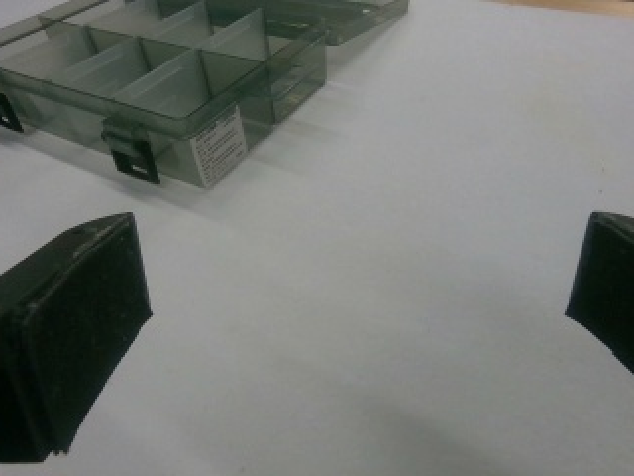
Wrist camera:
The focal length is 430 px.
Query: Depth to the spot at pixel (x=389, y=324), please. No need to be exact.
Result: 16 cm
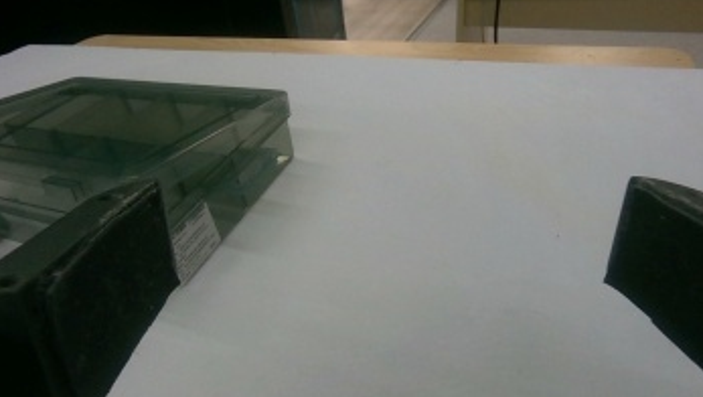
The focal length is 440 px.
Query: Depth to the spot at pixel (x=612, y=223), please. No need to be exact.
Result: 22 cm
